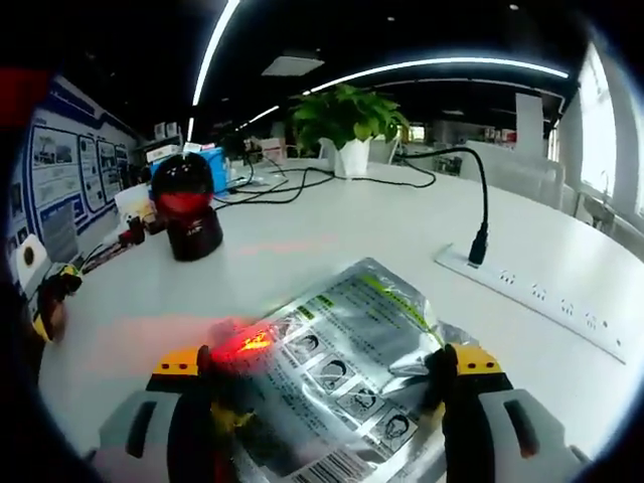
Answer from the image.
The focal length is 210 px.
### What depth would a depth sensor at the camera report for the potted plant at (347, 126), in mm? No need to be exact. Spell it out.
five hundred thirty-five millimetres

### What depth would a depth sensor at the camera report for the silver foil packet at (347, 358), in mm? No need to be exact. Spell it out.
one hundred three millimetres

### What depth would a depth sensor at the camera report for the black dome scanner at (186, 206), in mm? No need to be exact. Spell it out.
two hundred ten millimetres

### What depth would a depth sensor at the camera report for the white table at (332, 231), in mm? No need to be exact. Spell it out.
two hundred eighty millimetres

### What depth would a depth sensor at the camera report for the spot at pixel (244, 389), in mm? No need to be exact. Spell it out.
eighty-six millimetres

